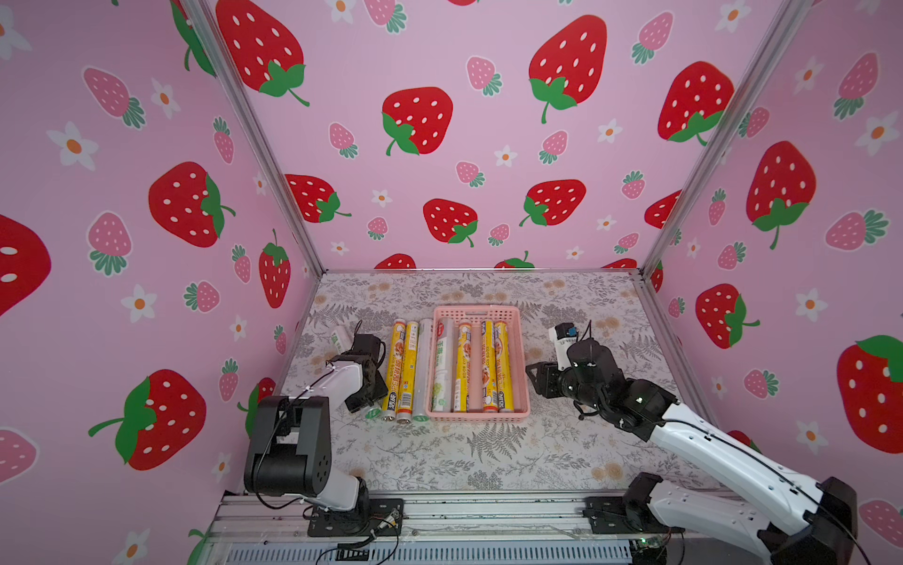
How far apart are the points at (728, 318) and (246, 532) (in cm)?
124.6
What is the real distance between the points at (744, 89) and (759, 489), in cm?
87.1
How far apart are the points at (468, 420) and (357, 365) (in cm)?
35.2
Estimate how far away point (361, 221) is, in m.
1.115
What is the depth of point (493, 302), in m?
1.146
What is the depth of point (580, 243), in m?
1.191
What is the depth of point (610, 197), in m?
1.058
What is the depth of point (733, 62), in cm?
78.5
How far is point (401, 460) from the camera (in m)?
0.833
